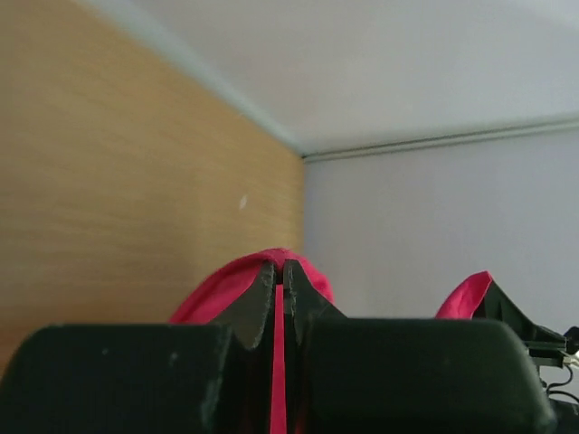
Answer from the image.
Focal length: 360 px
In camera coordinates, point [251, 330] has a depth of 74 millimeters.
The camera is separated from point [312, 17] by 532 millimeters.
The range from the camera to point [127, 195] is 495 millimeters.
